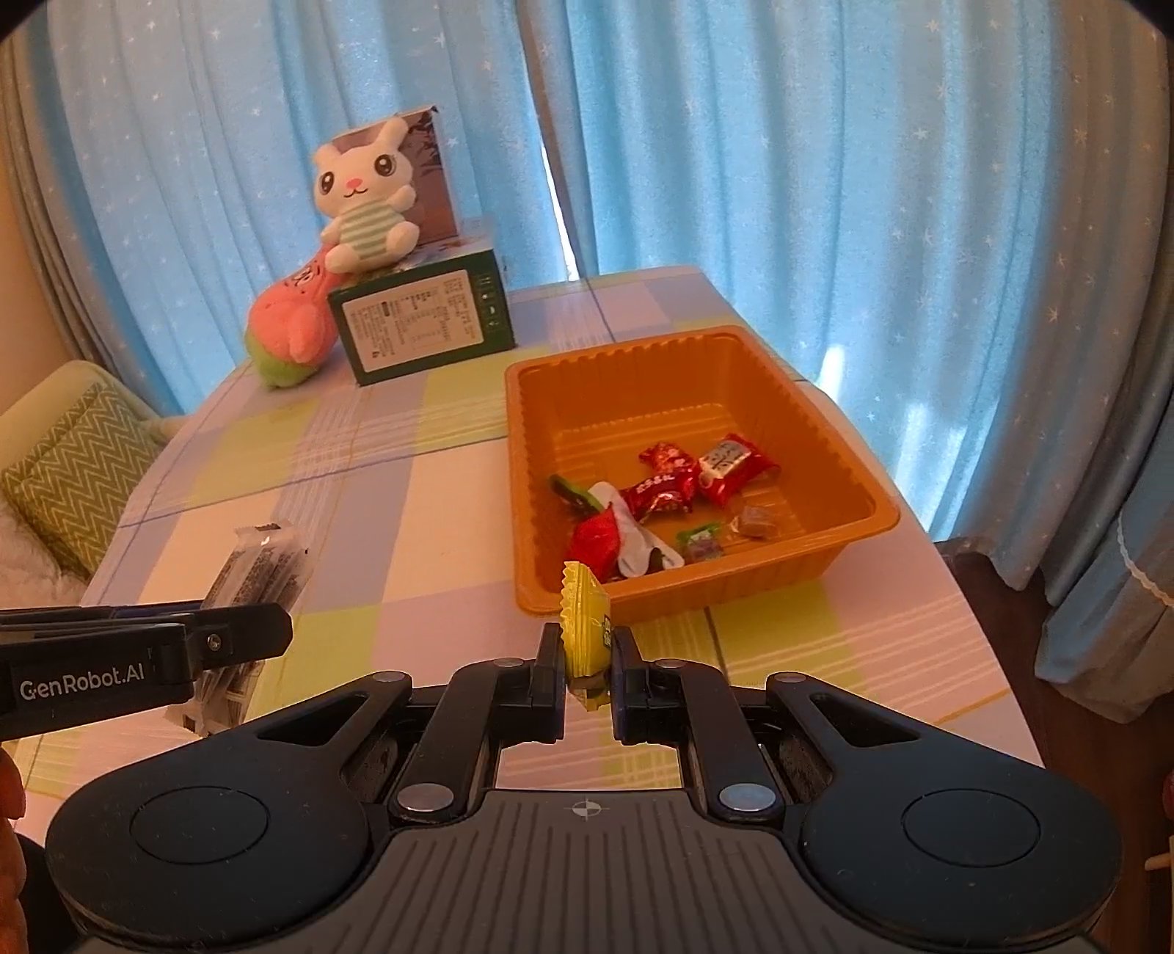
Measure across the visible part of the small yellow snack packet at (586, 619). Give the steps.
Physical size ≈ 1.1 cm
Endpoints: (560, 621), (609, 618)
Size in the image = √((609 - 560)² + (621 - 618)²) = 49 px
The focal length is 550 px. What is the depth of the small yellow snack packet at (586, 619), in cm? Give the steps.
Distance from the camera = focal length · physical size / size in the image = 550 · 1.1 / 49 = 12.3 cm
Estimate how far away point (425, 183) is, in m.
0.59
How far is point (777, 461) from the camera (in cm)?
39.5
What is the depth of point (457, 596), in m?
0.36
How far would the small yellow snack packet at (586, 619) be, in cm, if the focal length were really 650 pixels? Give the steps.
Distance from the camera = focal length · physical size / size in the image = 650 · 1.1 / 49 = 14.6 cm
